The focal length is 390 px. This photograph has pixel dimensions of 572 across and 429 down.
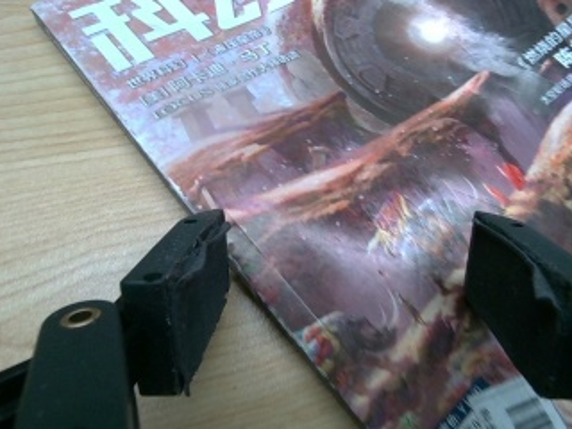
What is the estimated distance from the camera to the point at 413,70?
0.137m

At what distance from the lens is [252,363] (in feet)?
0.337

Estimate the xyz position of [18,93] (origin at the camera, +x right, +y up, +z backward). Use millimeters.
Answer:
(-92, 42, -139)

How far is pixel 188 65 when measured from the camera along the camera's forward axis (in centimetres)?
13.1

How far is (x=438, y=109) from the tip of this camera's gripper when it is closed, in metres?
0.058

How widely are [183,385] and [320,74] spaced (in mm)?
103

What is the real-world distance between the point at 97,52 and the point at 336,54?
0.280ft

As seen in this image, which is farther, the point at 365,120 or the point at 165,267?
the point at 365,120

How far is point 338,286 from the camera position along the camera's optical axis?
9.3 cm

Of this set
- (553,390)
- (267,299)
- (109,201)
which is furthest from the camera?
(109,201)

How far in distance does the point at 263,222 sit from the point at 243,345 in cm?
3.4

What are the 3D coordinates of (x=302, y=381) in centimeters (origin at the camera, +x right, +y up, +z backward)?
(0.5, -4.3, -10.0)

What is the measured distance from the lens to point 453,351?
0.087 m

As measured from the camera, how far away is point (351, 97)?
0.415 feet

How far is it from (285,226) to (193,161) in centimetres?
3.2

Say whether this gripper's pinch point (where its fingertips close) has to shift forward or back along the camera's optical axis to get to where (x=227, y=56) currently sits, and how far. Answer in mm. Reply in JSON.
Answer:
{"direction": "forward", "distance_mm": 21}

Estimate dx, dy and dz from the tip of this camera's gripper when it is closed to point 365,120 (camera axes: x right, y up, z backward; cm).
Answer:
(0.8, 3.7, -0.9)

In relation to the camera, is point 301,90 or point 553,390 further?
point 301,90

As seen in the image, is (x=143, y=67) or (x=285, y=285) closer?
(x=285, y=285)

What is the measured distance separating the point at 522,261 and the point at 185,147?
0.289ft

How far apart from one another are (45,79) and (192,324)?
0.119 meters

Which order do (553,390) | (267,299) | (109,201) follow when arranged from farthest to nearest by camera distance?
(109,201)
(267,299)
(553,390)

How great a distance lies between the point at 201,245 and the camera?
80 mm

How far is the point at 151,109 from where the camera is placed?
12.0 centimetres

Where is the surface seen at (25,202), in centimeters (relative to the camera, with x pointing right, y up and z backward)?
(-7.6, 0.3, -11.8)

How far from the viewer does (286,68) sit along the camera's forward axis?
5.13 inches

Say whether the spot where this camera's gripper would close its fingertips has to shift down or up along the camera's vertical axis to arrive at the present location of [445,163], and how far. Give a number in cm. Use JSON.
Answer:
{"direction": "up", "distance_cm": 2.3}
